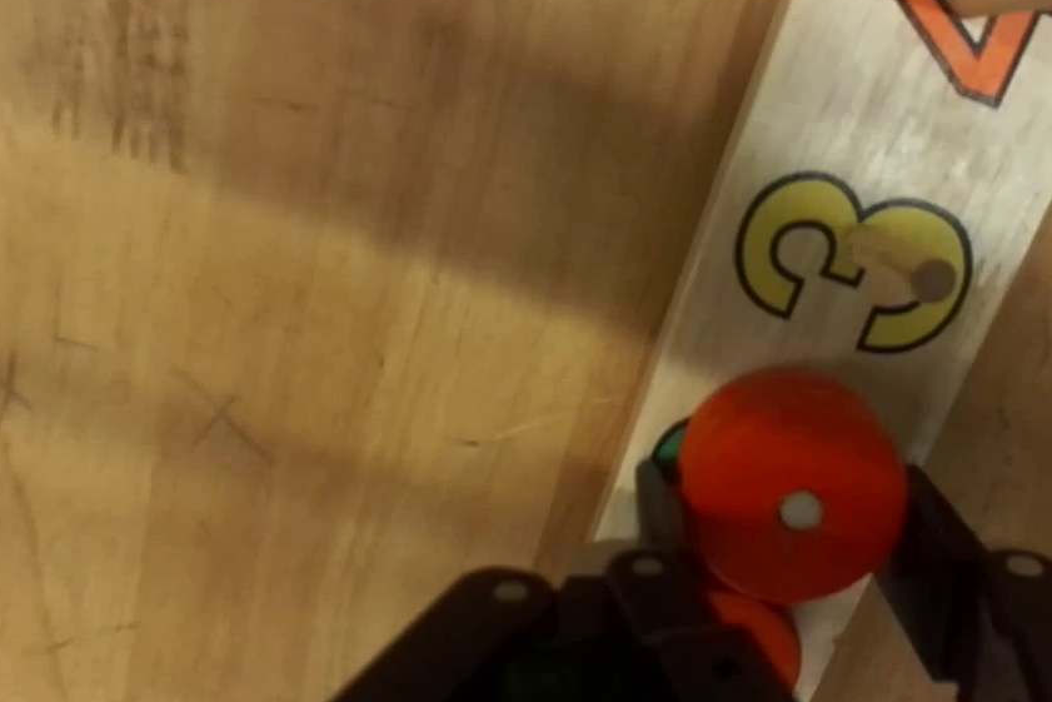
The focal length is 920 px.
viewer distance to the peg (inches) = 5.8
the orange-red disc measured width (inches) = 1.4
